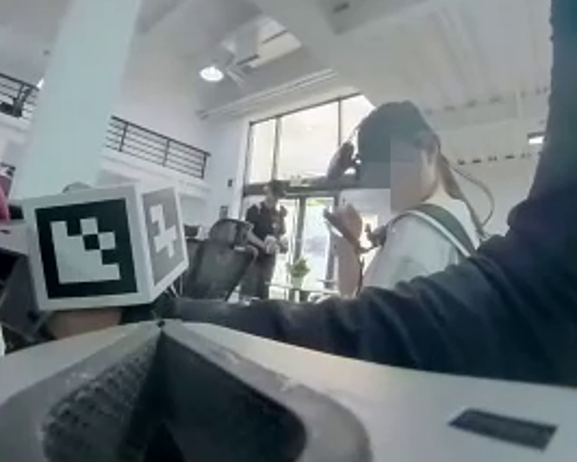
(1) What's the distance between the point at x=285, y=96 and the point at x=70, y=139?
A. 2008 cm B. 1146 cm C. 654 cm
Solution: C. 654 cm
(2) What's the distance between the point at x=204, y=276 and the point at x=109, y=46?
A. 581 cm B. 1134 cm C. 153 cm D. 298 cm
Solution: C. 153 cm
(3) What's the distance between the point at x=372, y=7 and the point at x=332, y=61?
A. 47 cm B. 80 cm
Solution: A. 47 cm
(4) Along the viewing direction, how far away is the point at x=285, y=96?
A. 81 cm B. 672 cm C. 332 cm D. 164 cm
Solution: B. 672 cm
